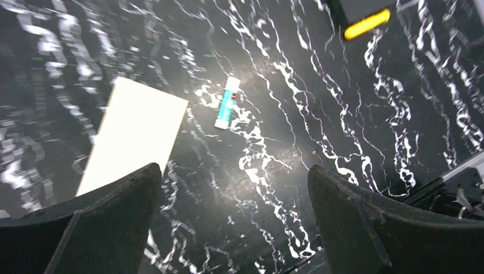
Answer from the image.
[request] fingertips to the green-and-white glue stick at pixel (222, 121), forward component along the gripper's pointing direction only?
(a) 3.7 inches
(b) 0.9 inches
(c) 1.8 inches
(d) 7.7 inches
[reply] (d) 7.7 inches
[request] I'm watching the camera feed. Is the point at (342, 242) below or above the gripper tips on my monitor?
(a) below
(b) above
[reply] (a) below
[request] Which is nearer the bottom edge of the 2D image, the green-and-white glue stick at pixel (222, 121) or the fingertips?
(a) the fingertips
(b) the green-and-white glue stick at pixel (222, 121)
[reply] (a) the fingertips
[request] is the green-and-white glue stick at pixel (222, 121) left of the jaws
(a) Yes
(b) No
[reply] (a) Yes
